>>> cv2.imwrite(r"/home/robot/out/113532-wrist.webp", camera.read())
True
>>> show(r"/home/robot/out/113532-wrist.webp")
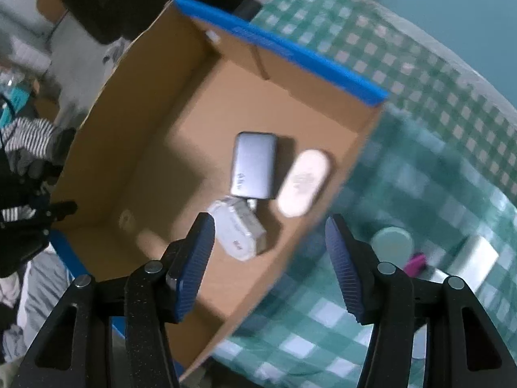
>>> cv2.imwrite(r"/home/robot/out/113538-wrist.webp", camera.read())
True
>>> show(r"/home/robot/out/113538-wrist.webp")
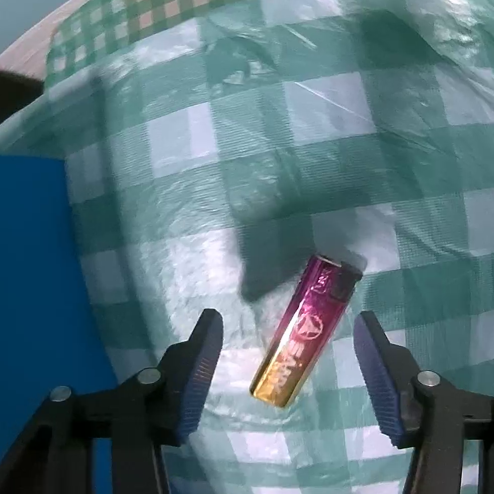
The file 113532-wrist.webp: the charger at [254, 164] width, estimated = 0.04 metres
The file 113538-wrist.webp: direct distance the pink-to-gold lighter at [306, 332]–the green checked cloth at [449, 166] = 0.10 metres
